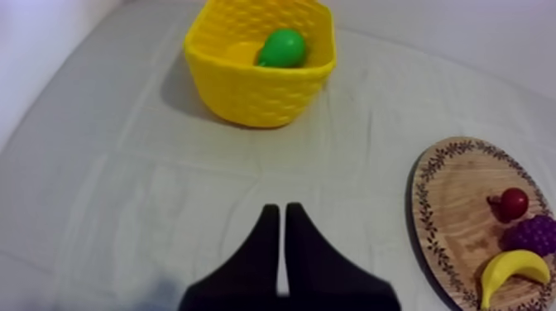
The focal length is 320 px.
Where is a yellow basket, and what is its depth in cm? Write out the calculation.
Pixel: (257, 96)
Opposite edges: (189, 63), (335, 63)
Size in pixels = 335 − 189 = 146 px
Actual size ≈ 18.0 cm
Depth = focal length × actual size / size in pixels = 320 × 18.0 / 146 = 39.5 cm
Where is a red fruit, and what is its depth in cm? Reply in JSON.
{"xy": [512, 203], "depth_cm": 37.8}
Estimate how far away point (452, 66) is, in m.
0.64
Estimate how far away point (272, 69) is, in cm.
35.4
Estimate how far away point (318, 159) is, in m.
0.44
